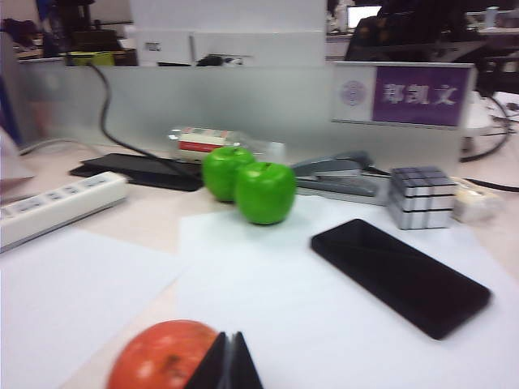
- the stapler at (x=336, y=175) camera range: 534mm
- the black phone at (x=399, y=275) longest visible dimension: 167mm
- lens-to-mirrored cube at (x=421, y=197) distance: 425mm
